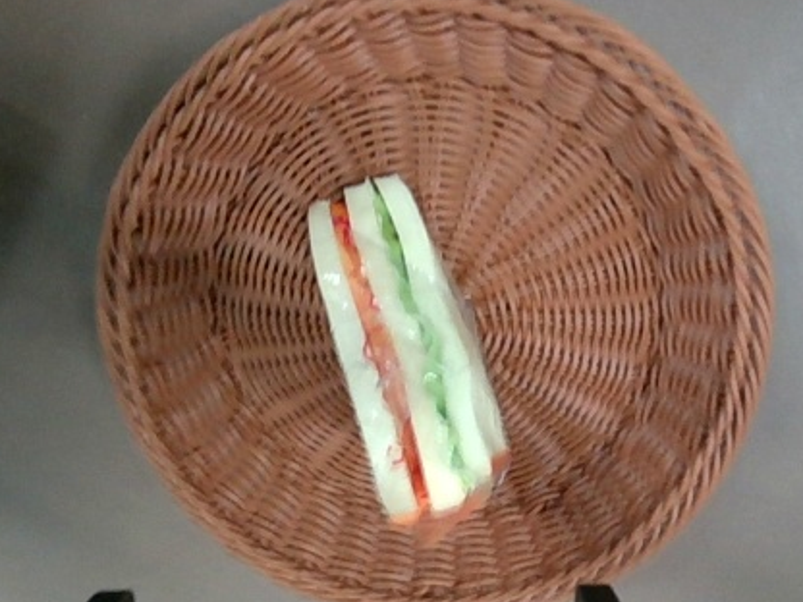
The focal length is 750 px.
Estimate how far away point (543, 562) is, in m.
0.367
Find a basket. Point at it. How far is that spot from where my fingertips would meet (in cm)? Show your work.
Where the fingertips would meet: pixel (399, 589), depth: about 16.3 cm
Basket: pixel (643, 222), depth: about 34.9 cm
Ahead = object depth - fingertip depth = 34.9 - 16.3 = 18.6 cm
Right of the fingertips: about 10.0 cm
Down from the fingertips: about -11.2 cm
Straight-line distance = sqrt(ahead^2 + right^2 + down^2) = sqrt(18.6^2 + 10.0^2 + (-11.2)^2) = 23.9 cm
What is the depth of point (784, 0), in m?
0.326
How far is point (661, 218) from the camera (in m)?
0.336
